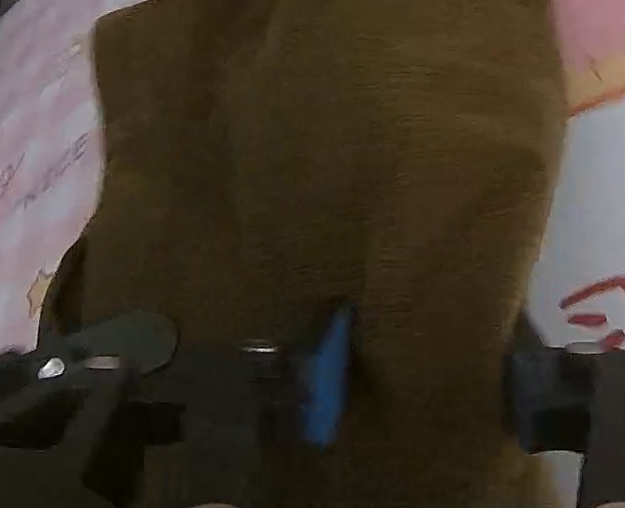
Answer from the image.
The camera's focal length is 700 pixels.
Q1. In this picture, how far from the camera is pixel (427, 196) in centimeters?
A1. 12.6 cm

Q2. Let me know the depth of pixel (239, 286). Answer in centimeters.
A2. 14.8 cm

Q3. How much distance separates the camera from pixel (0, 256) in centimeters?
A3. 39.8 cm

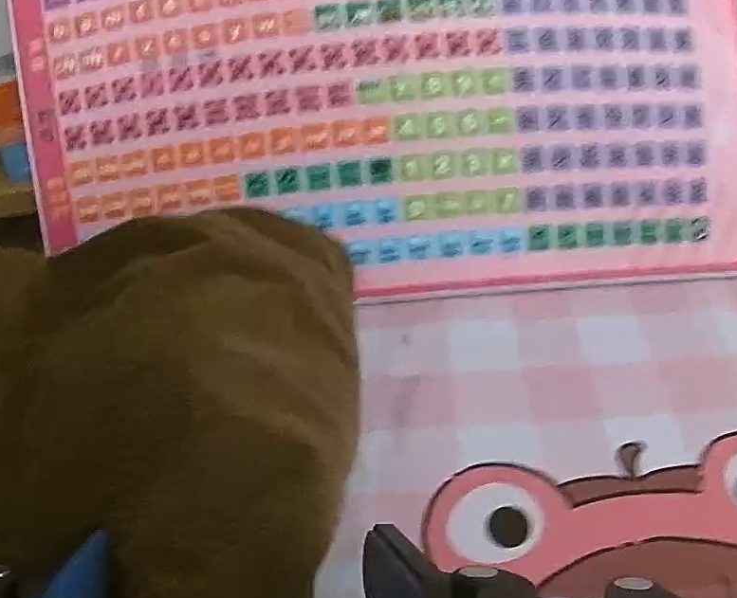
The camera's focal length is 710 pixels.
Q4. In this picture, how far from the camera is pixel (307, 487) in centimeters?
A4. 15.5 cm

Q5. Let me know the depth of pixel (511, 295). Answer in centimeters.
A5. 28.3 cm

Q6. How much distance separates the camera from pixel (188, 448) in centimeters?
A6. 15.5 cm

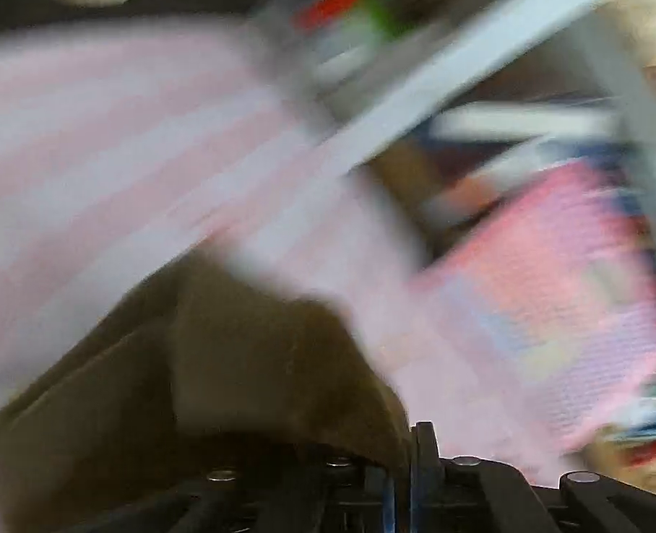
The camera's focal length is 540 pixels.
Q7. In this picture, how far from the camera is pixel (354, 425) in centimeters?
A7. 12.1 cm

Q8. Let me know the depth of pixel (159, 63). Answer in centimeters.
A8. 37.9 cm

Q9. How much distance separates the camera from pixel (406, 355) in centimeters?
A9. 43.2 cm

